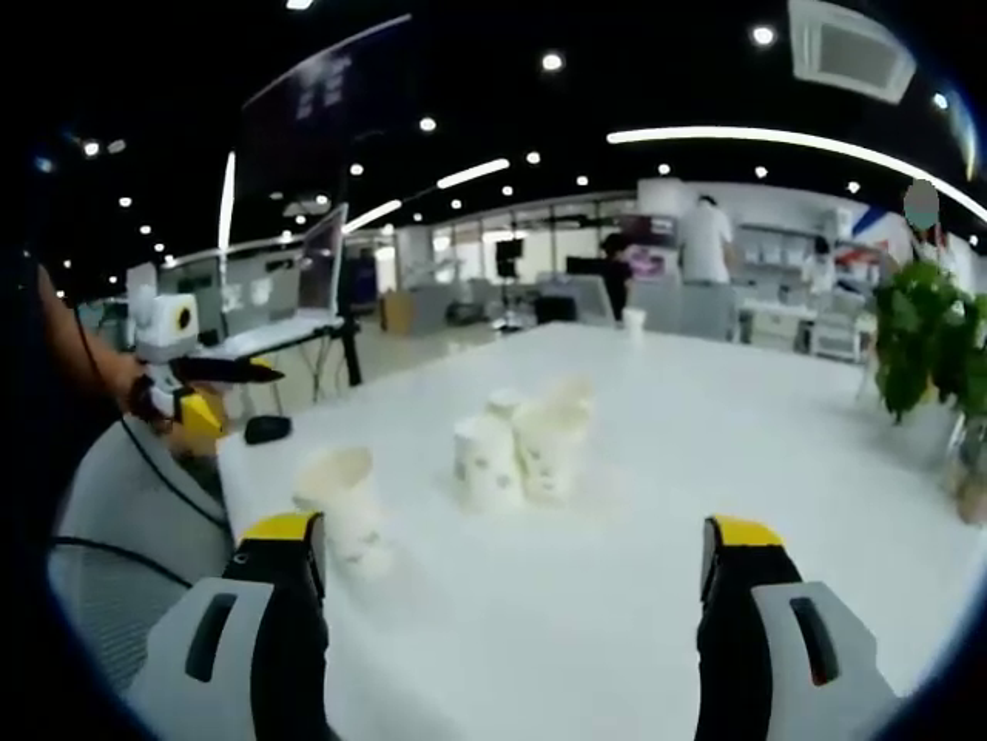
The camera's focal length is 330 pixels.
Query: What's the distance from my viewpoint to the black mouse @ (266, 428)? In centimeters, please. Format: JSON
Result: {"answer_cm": 43.0}
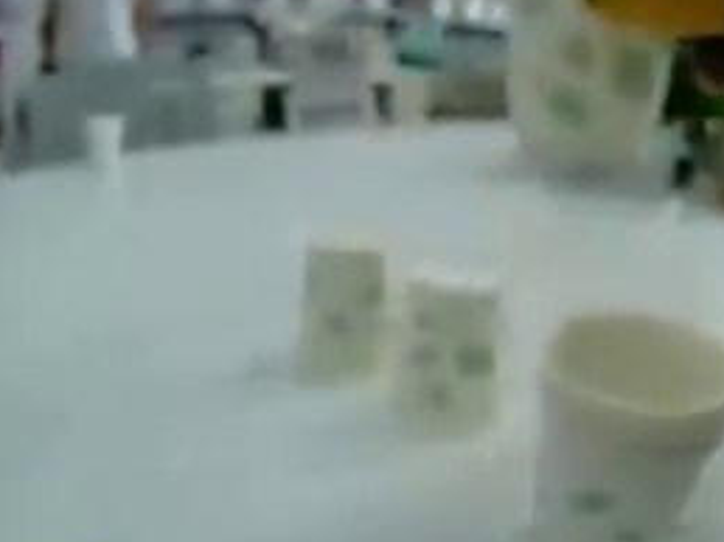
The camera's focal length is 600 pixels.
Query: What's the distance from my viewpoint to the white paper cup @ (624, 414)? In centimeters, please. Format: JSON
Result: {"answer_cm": 17.4}
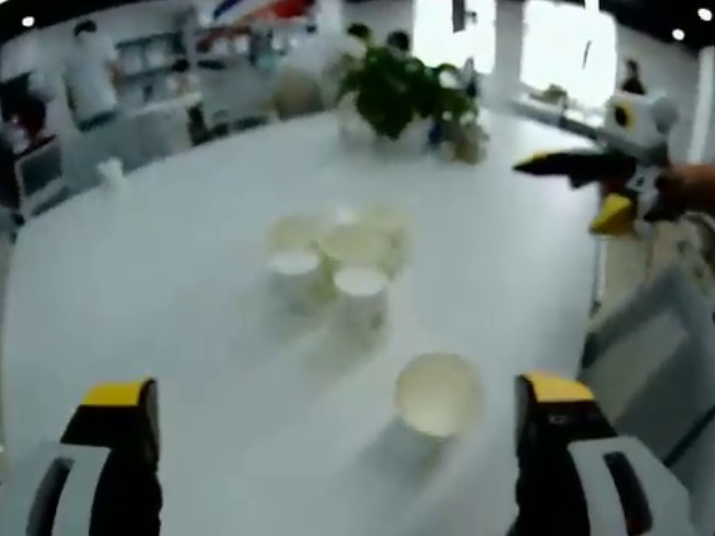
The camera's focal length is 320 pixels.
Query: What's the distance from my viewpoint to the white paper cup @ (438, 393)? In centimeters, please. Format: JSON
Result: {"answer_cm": 20.2}
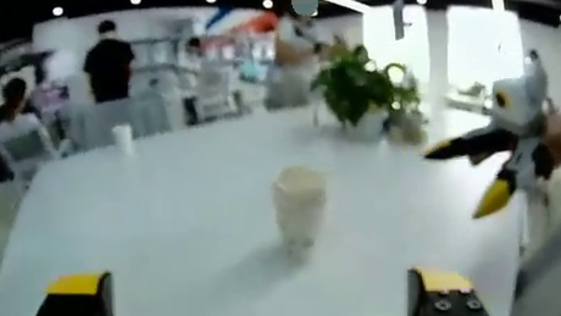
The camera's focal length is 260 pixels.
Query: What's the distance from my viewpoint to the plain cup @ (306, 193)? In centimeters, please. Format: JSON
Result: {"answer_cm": 30.4}
